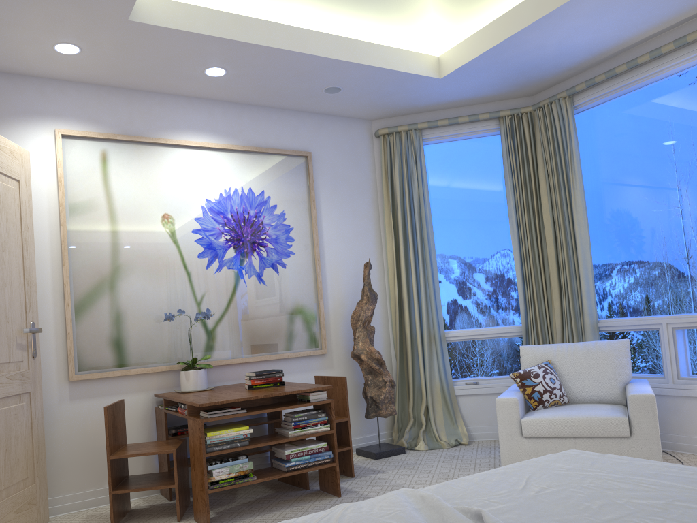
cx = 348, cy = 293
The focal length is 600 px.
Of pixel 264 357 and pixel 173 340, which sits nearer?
pixel 173 340

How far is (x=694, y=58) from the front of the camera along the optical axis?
11.4ft

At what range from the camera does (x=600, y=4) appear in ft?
10.5

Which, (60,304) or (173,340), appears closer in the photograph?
(60,304)

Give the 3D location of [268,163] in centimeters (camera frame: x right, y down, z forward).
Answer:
(-56, -91, 421)

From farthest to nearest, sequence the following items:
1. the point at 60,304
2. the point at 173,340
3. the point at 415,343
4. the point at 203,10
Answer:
the point at 415,343 > the point at 173,340 > the point at 60,304 > the point at 203,10

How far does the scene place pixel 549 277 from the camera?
14.2ft

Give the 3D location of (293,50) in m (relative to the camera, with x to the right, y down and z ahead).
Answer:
(-0.32, -1.38, 3.43)

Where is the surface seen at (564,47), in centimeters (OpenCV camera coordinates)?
(132, -150, 368)

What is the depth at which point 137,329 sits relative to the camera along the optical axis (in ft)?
12.0

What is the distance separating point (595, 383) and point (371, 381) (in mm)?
1473

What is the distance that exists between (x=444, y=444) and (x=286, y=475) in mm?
1561

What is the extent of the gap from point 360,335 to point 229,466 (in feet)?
5.10

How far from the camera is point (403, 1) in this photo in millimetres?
3709

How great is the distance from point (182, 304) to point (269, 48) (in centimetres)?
162

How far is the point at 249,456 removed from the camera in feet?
13.0

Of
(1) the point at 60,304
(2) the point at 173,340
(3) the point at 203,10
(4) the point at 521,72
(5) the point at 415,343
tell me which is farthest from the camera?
(5) the point at 415,343

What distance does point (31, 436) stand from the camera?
3098 millimetres

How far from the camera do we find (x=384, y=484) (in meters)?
3.44

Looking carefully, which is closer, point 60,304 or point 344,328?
point 60,304

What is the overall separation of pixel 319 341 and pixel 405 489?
2.93m

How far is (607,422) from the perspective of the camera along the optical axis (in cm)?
309

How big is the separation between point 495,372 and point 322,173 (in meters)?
1.95
